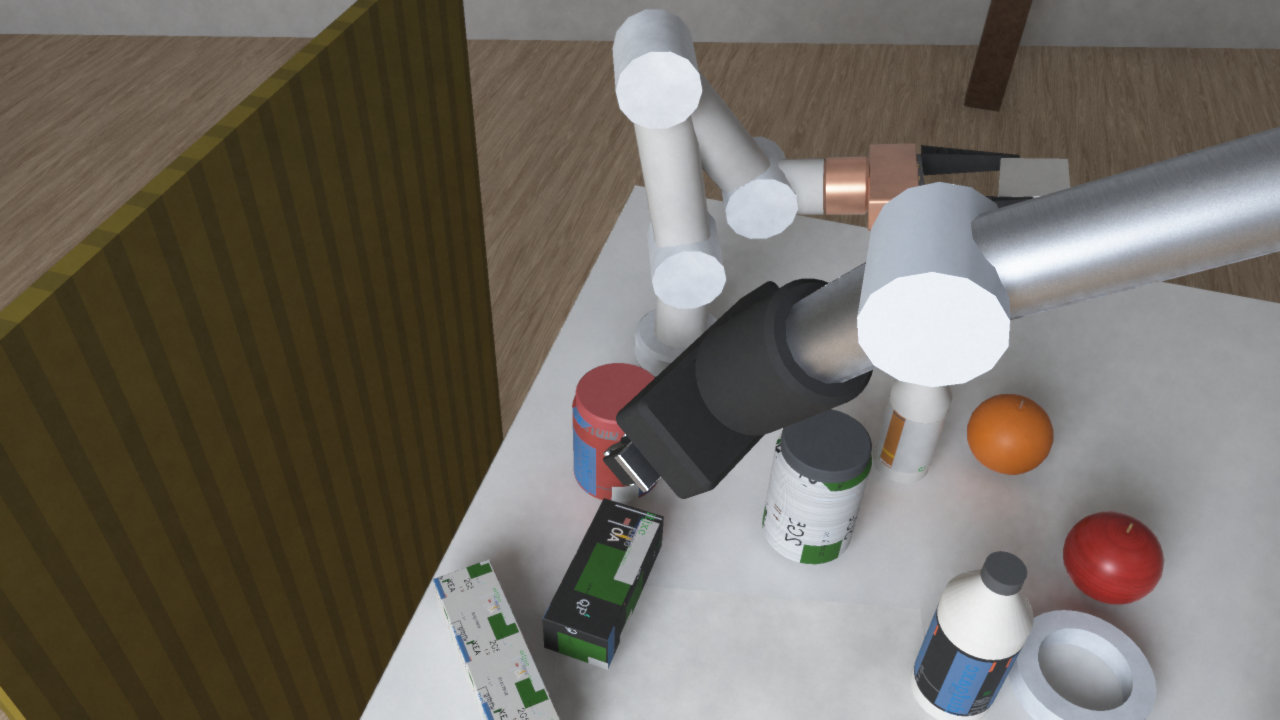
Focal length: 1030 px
[request] Along the viewing direction, how far away is point (755, 216)?
[reply] The depth is 105.4 cm.
[request] distance from the bottle at (973, 640) to the jar at (817, 487)?
[reply] 17.8 cm
[request] More than 50 cm between the camera and the jar at (817, 487)?
[reply] yes
[request] Tell me: the bottle at (973, 640) or point (880, 380), which is nearer the camera?
[reply] The bottle at (973, 640) is in front.
[request] What depth does the camera see point (1241, 520) at?
[reply] I'd say 100.4 cm.
[request] If I'm looking through this camera, how far away is point (1143, 670)?
[reply] 85.4 cm from the camera.
